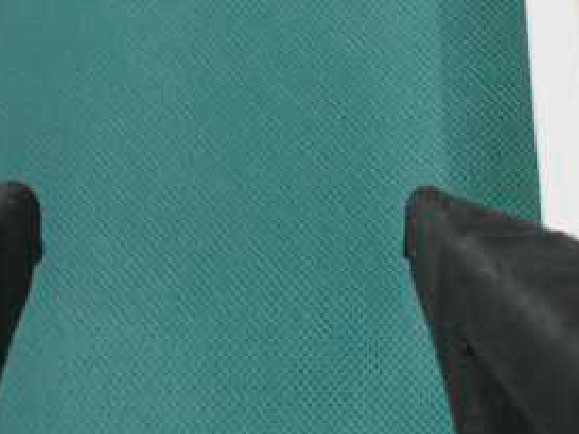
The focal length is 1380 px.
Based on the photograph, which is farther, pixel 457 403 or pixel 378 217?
pixel 378 217

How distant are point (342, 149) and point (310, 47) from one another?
2.5 cm

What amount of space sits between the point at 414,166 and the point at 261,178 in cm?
3.2

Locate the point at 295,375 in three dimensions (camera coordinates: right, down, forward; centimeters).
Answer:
(0.1, 3.1, 27.1)

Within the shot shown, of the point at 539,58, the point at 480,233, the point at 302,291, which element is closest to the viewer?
the point at 480,233

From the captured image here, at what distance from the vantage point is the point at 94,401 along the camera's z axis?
271mm

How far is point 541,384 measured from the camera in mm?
112

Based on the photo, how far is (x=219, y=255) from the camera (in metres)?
0.281

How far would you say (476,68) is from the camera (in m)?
0.292

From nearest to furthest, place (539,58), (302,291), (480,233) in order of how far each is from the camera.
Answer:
(480,233) < (539,58) < (302,291)

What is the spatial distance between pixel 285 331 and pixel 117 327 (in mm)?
34

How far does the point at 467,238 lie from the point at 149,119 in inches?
6.56

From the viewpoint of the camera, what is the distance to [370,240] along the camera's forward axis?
280 millimetres

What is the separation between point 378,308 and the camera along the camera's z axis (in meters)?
0.275

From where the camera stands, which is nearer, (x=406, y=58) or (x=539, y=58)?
(x=539, y=58)

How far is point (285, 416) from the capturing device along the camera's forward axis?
269 millimetres

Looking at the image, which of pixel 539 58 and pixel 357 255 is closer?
pixel 539 58

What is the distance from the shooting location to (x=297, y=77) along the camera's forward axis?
29.4 cm

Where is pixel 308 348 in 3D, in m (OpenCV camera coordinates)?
(0.004, 0.026, 0.273)

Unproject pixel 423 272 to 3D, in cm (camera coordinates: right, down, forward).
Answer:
(1.5, 0.6, 15.4)

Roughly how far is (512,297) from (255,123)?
17.6 centimetres

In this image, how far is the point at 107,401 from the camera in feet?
0.888

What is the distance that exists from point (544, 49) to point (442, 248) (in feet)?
0.377
